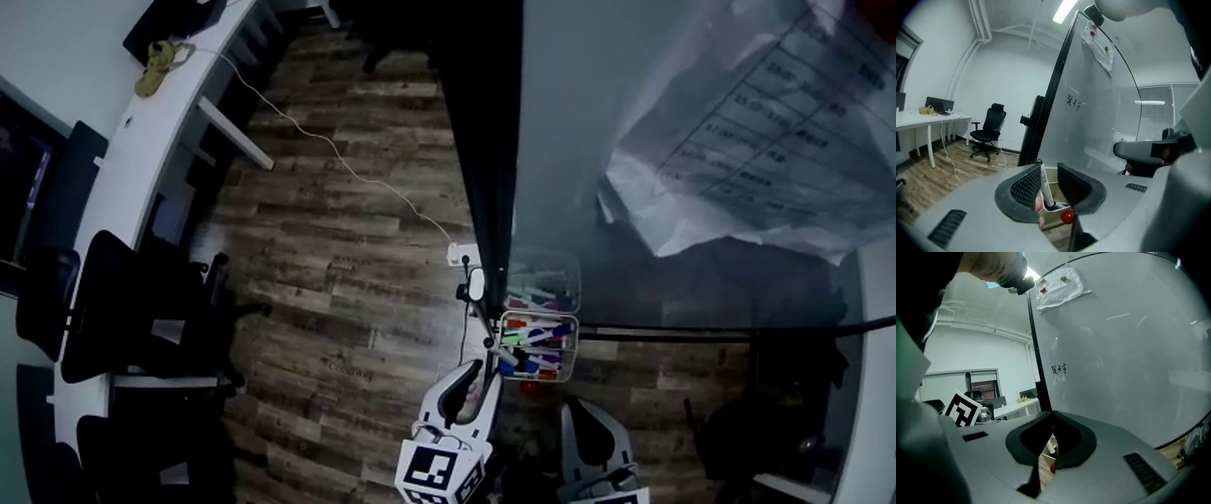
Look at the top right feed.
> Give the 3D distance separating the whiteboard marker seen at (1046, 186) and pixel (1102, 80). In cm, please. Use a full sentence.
Pixel (1102, 80) lies at a distance from the whiteboard marker seen at (1046, 186) of about 36.3 cm.
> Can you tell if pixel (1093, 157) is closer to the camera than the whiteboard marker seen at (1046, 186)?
no
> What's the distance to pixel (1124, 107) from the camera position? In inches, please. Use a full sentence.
Pixel (1124, 107) has a depth from the camera of 14.3 in.
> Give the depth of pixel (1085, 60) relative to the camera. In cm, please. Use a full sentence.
The camera sees pixel (1085, 60) at a depth of 19.8 cm.
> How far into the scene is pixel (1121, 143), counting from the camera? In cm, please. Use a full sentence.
The distance from the camera to pixel (1121, 143) is 9.5 cm.
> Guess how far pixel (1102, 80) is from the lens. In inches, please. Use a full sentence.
In camera coordinates, pixel (1102, 80) has a depth of 9.6 in.
